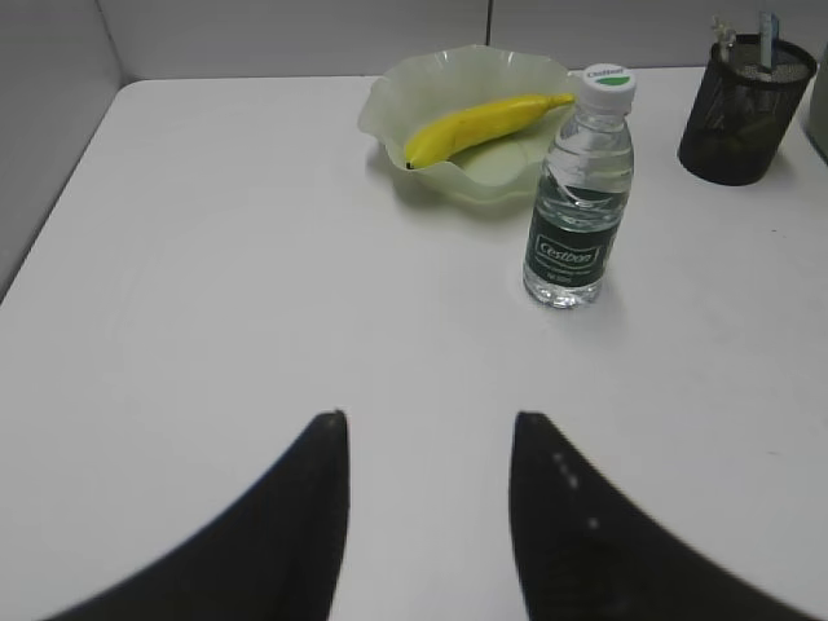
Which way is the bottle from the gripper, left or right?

right

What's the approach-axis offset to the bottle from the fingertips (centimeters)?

29

